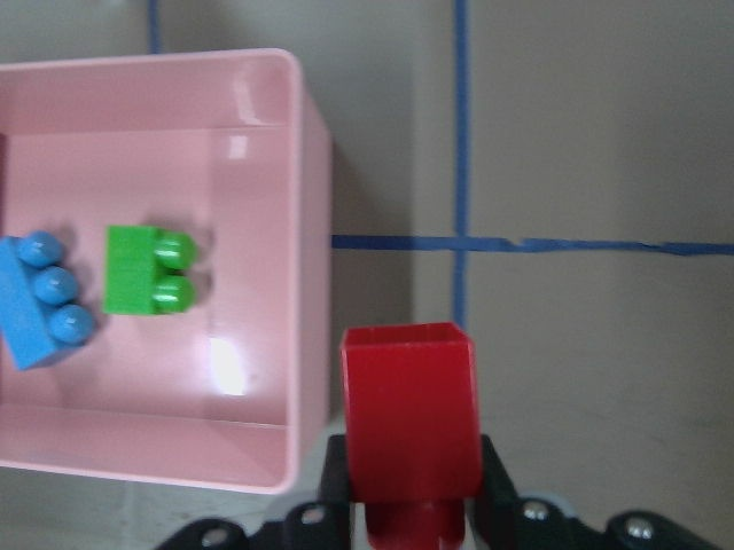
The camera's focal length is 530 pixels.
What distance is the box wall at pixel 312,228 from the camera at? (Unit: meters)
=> 0.329 meters
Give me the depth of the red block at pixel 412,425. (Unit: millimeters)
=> 126 millimeters
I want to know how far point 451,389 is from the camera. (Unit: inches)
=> 4.9 inches
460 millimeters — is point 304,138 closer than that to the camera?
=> Yes
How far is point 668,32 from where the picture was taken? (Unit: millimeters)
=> 353 millimeters
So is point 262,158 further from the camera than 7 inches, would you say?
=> Yes
